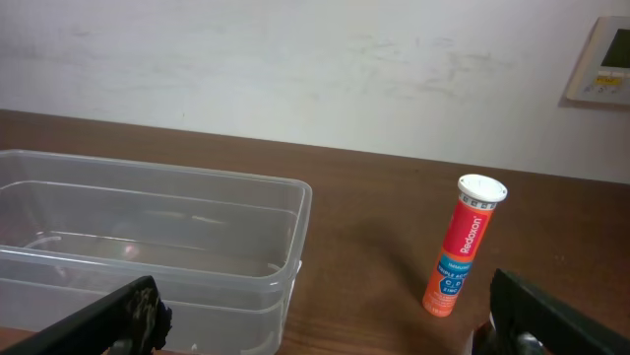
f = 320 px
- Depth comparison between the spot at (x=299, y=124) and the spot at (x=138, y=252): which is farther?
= spot at (x=299, y=124)
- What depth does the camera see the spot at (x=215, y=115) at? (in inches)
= 25.0
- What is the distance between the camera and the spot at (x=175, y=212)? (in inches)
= 13.1
